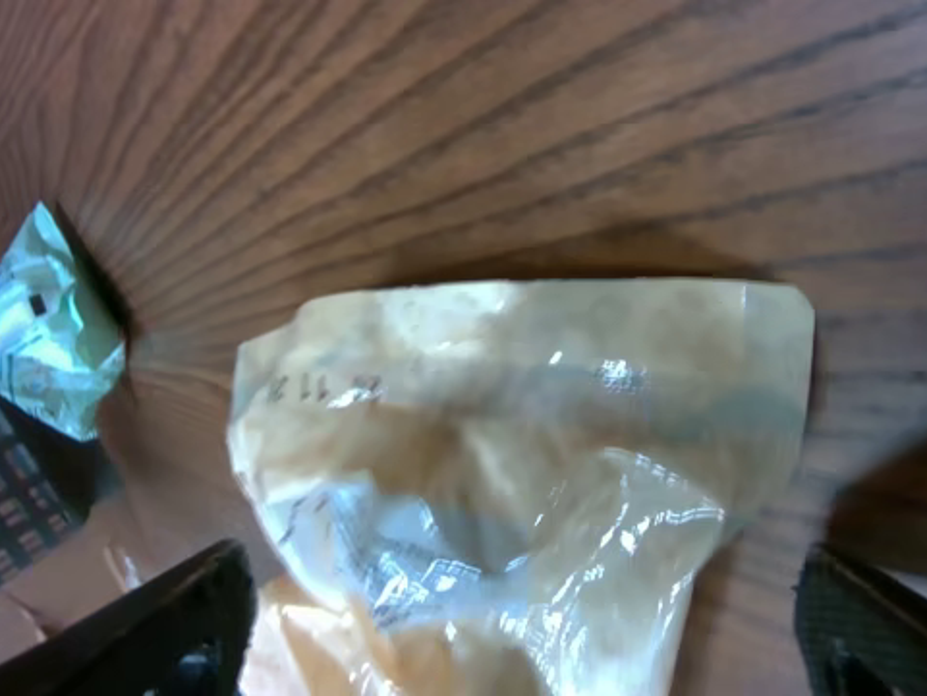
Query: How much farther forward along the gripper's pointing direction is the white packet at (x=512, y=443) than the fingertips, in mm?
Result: roughly 22 mm
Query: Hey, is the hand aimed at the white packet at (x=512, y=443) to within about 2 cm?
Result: yes
